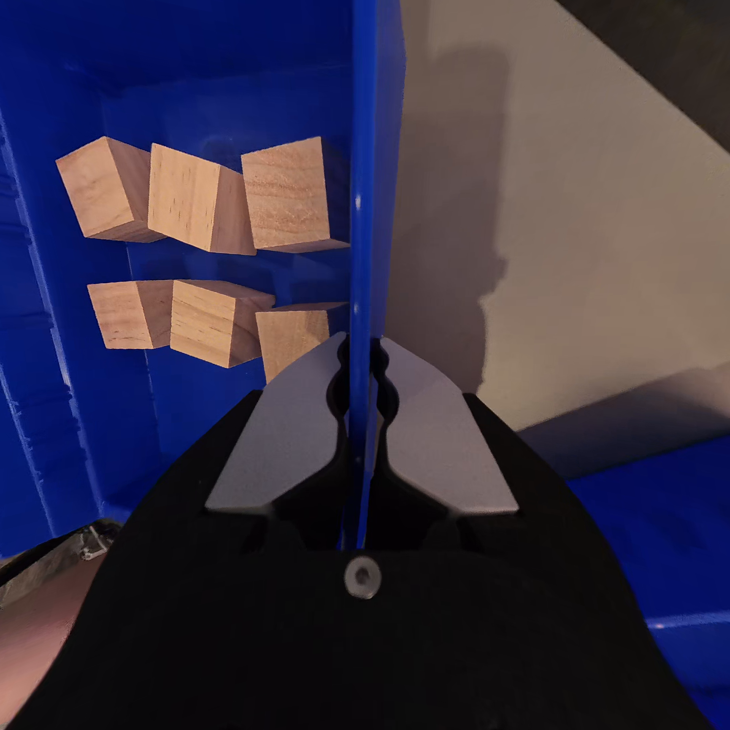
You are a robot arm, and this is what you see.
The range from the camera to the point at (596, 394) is 187 millimetres.
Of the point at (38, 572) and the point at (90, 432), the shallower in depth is the point at (90, 432).
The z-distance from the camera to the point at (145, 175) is 161 millimetres.
